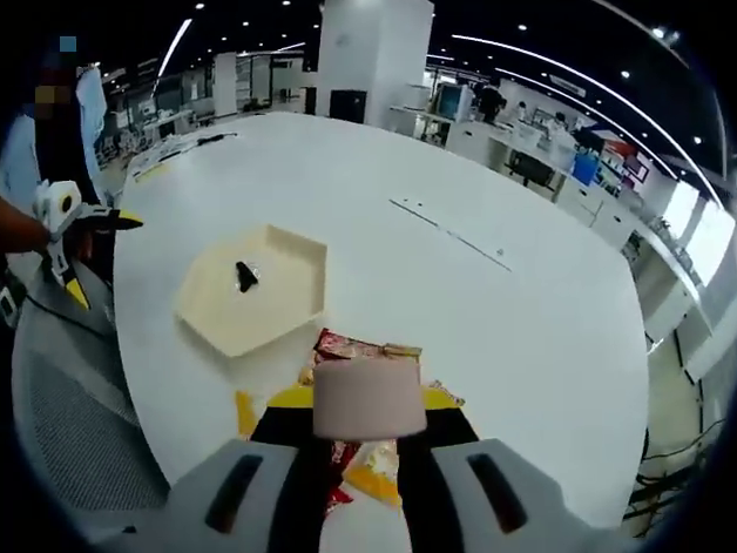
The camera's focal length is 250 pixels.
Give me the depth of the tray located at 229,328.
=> 25.9 cm
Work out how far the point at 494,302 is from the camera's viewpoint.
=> 34.0 cm
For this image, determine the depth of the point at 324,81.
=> 254.3 cm
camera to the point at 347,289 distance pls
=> 33.1 cm
